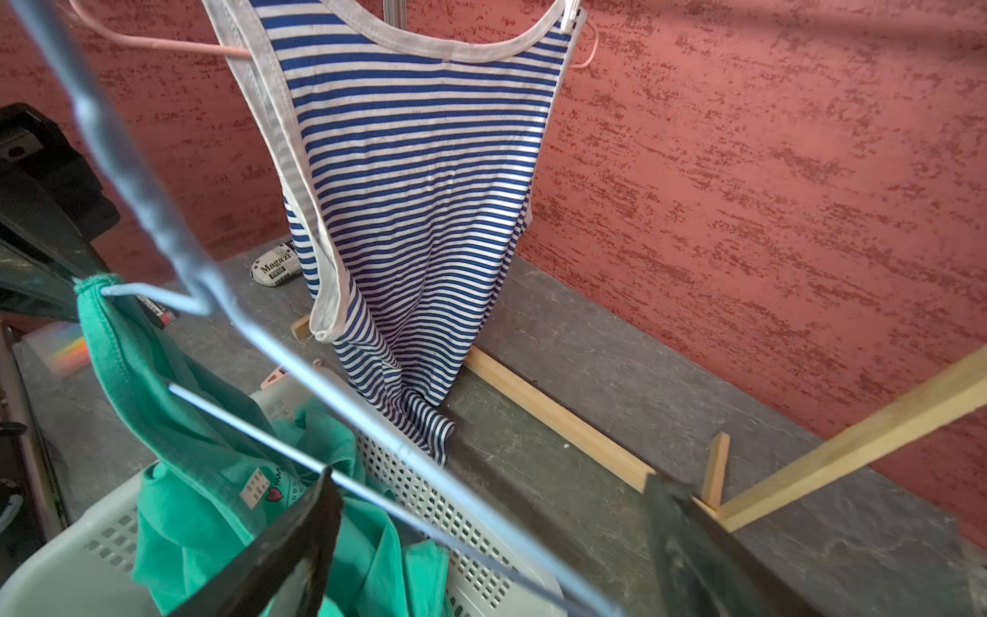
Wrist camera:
In your own frame, how far and which ways do you need to move to touch the white clothespin?
7.2cm right, then 16.1cm up, then 33.9cm forward
